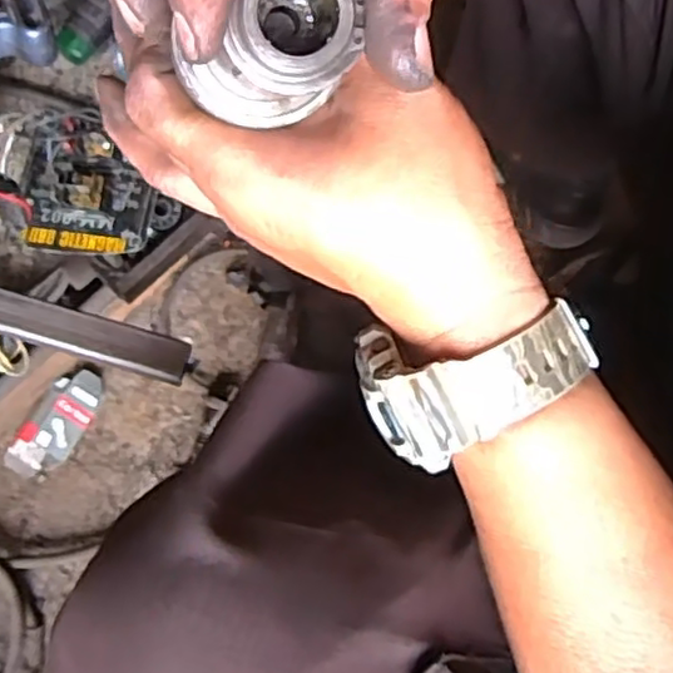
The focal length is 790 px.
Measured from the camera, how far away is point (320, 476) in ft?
0.96

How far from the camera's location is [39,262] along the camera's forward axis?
456 millimetres

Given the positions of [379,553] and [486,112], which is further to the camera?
[486,112]

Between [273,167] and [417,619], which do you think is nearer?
[273,167]

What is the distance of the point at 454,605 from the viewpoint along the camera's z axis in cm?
27.9

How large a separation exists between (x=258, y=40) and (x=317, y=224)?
7.4cm

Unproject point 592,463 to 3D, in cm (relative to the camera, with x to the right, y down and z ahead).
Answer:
(7.4, 3.6, 24.8)

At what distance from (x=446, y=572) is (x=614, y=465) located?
7.0cm

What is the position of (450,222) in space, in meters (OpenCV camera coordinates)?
(0.034, -0.035, 0.242)

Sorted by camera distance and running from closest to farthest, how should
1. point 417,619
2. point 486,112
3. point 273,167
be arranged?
point 273,167, point 417,619, point 486,112

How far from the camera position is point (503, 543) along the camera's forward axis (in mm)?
262

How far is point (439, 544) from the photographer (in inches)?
11.32

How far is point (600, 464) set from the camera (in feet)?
0.82

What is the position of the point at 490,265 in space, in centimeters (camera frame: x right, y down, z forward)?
(4.6, -2.2, 24.7)

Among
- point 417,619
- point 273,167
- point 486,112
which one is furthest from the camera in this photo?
point 486,112

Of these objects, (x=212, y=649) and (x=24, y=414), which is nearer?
(x=212, y=649)

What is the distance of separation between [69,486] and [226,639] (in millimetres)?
519

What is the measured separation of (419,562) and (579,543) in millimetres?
55

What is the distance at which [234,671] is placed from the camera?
0.24 metres

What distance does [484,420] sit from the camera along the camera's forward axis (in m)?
0.25

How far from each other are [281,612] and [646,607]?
10.5 centimetres

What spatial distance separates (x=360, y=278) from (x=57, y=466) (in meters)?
0.55

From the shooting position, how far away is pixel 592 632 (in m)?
0.25
